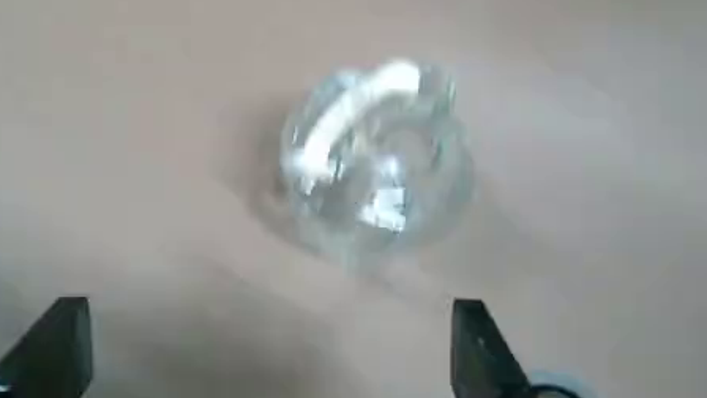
Prompt: whats the distance gripper tips -> the lamp seen at (376, 165)
Response: 4.2 in in a straight line.

